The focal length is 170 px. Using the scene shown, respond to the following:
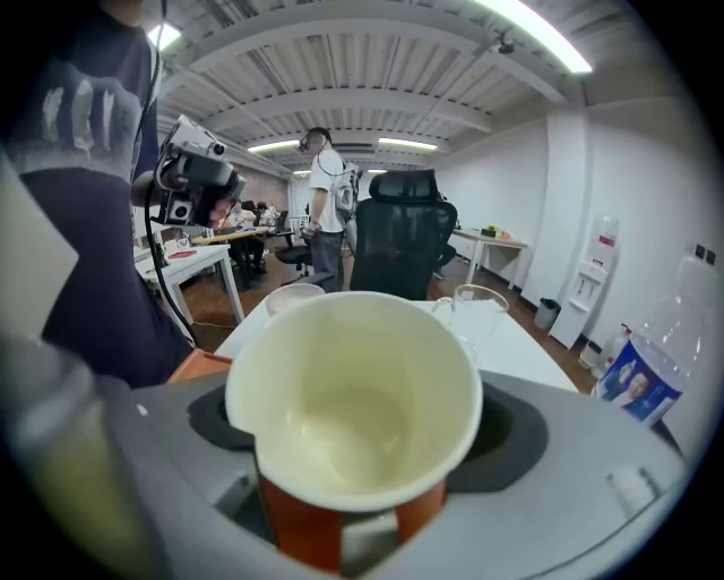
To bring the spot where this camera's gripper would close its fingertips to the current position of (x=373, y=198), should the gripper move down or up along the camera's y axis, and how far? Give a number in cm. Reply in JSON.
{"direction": "up", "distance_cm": 49.3}

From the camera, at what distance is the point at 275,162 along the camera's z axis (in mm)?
4468

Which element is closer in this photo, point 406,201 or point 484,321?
point 484,321

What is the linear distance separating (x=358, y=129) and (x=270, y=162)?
2.904 meters

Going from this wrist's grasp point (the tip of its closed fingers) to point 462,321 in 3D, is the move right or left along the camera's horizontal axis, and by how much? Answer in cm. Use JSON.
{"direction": "right", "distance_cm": 15.5}

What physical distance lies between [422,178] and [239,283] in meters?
2.716

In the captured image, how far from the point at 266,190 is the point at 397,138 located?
14.838 feet

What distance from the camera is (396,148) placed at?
4.248 m

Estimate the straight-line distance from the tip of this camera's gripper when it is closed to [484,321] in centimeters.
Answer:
20.1

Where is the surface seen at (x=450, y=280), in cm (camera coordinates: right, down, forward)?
(142.6, -5.2, 246.1)

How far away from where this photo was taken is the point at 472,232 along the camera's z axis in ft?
7.569

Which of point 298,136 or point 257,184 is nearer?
point 298,136

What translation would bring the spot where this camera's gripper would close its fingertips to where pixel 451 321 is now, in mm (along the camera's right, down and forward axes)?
(150, 4, 133)

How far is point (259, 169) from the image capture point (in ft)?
14.340

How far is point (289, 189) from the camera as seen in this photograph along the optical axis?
225.24 inches

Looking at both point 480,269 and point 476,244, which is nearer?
point 476,244

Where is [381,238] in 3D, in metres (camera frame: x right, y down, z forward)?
(0.114, -0.225, 0.829)

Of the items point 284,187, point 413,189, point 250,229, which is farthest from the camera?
point 284,187

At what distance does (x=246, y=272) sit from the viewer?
220.7 cm

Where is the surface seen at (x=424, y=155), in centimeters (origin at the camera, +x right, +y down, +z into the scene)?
(213.3, -414.0, 456.8)

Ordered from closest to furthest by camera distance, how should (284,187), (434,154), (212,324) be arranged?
(212,324), (434,154), (284,187)

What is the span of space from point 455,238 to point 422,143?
2289 millimetres

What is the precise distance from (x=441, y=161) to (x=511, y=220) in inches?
121.04

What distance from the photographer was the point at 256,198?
15.207 ft

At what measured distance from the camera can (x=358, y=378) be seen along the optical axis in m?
0.112

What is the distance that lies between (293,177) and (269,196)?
1.081 m

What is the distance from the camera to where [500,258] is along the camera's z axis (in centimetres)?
240.5
